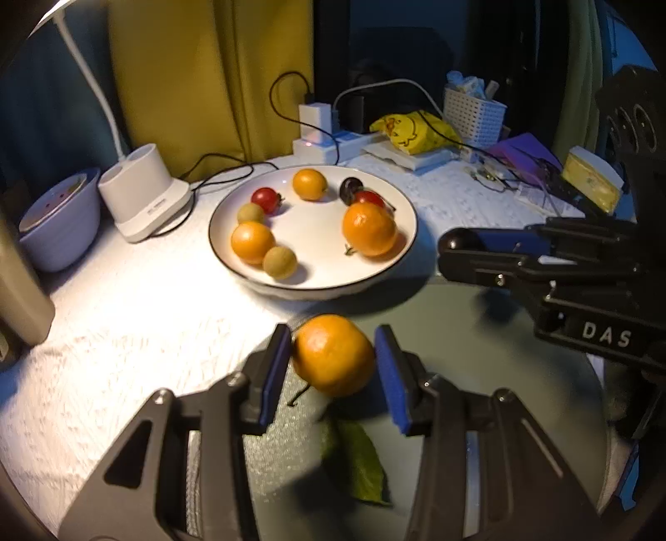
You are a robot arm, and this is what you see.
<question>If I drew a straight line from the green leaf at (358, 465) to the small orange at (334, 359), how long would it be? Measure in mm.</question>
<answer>Approx. 63 mm</answer>
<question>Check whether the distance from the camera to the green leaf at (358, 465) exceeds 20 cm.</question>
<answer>No</answer>
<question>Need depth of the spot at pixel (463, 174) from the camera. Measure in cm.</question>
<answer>Approx. 33.3 cm</answer>
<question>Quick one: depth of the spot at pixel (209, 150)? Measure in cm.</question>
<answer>Approx. 30.8 cm</answer>
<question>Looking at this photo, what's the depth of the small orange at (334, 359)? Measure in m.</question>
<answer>Approx. 0.106 m</answer>
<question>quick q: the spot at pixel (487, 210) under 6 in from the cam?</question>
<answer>No</answer>
